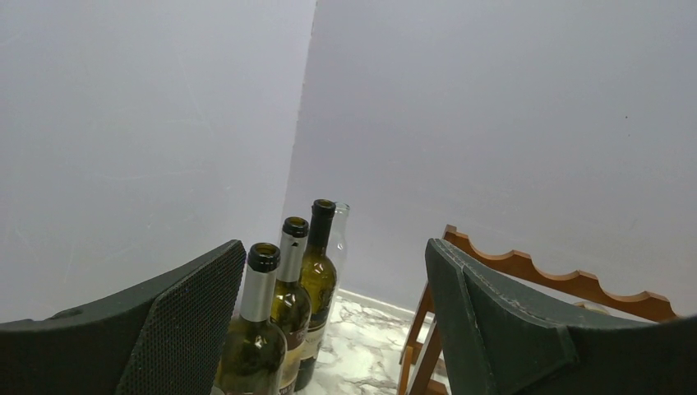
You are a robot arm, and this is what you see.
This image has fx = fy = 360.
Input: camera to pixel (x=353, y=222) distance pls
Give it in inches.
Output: 30.4 inches
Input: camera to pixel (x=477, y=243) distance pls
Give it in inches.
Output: 28.2 inches
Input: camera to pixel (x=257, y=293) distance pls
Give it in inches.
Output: 12.3 inches
